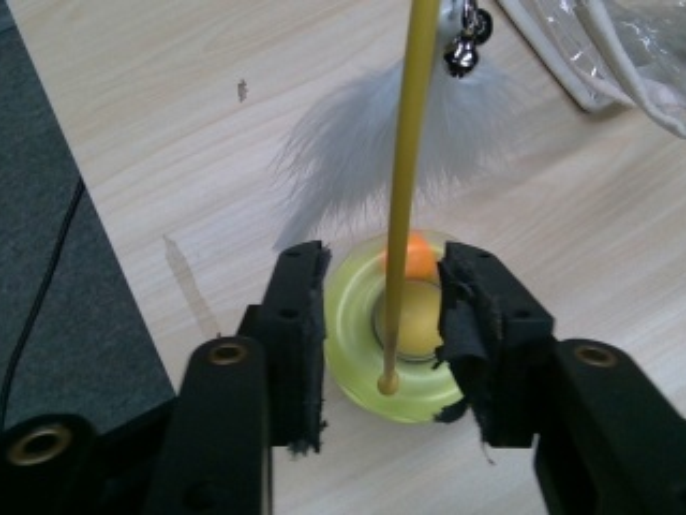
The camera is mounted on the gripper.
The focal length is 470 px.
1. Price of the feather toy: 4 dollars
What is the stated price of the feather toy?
4 dollars
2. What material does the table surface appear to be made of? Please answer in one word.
Wood
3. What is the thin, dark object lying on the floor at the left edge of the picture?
A black cable
4. Is the green toy near <352, 344> more distant from the camera than 0.5m?
No
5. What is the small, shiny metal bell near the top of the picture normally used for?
Making a jingling sound
6. The green toy near <352, 344> from the surface at <52, 249>, distance?
0.933m
